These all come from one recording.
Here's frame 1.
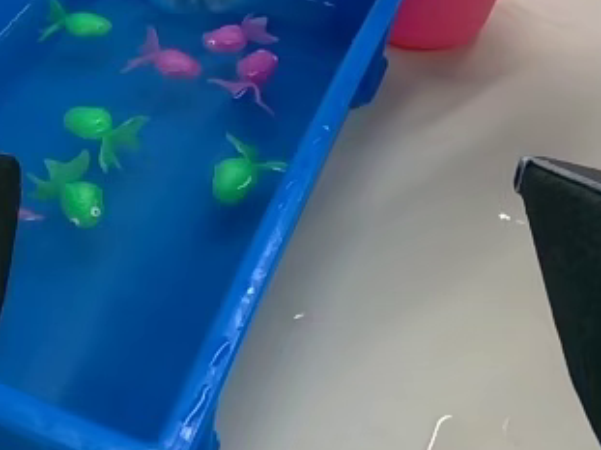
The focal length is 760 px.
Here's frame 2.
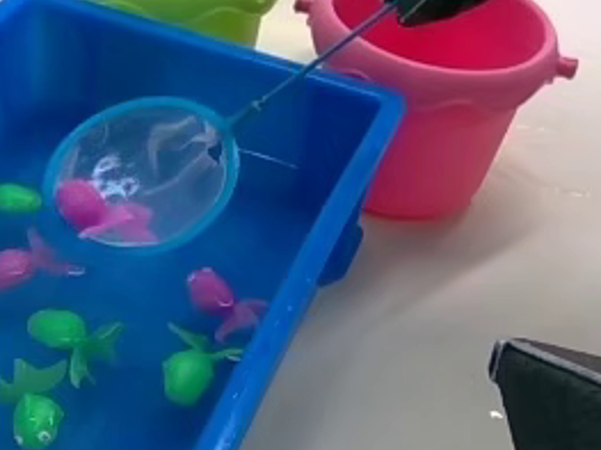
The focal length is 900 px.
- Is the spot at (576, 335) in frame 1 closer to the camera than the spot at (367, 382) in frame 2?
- Yes.
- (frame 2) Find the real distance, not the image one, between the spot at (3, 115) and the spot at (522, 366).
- ~37.4 centimetres.
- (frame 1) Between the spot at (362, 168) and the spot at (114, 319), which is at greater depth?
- The spot at (362, 168).
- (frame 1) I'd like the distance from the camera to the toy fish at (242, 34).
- ~39.9 centimetres.
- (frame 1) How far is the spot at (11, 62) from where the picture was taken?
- ~36.7 centimetres.
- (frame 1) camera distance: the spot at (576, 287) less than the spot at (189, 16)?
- Yes.
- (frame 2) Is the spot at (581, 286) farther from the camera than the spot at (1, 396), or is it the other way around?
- The spot at (581, 286).
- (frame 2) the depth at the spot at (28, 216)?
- ~38.9 centimetres.
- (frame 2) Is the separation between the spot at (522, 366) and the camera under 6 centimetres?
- No.
